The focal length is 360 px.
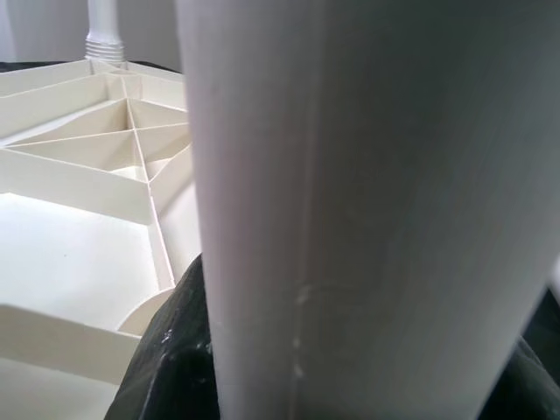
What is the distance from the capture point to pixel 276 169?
0.047 m

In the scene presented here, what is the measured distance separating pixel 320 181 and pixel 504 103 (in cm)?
2.3

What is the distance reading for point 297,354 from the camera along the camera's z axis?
0.186 ft

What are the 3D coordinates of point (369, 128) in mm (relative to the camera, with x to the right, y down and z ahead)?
(11, -9, 42)

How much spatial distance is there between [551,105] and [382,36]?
2.2 cm

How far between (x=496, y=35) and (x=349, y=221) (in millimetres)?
27

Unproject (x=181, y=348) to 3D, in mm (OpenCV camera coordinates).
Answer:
(-16, 24, 58)

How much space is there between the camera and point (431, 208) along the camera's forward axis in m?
0.045

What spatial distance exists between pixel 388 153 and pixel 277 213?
1.7cm

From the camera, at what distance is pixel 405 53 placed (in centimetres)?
4.0

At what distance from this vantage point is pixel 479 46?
3.9 centimetres

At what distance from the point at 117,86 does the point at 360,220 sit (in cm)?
38.0

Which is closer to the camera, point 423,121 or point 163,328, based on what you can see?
point 423,121

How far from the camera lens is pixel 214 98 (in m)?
0.049

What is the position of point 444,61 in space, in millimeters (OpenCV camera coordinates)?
(18, -16, 40)

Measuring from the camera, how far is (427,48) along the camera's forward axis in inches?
1.54

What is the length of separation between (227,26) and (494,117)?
0.112 ft

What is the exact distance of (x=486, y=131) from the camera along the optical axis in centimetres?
4.2

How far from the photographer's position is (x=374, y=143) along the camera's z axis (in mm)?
43

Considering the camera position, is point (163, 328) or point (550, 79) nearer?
point (550, 79)
